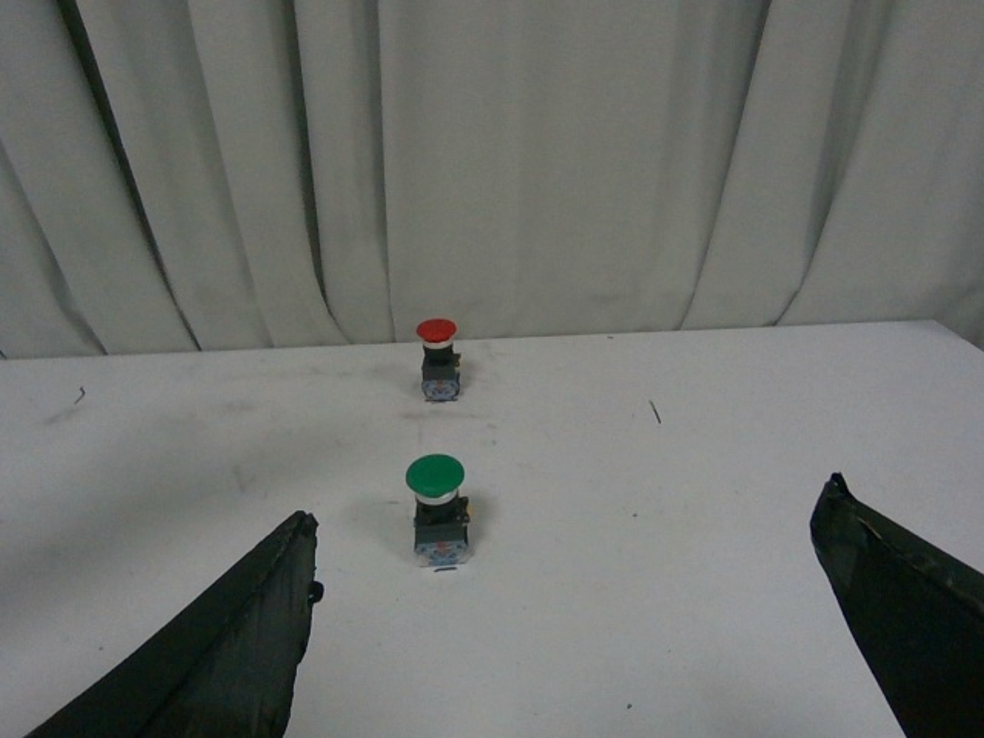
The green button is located 0.297 m from the end effector's fingertips.
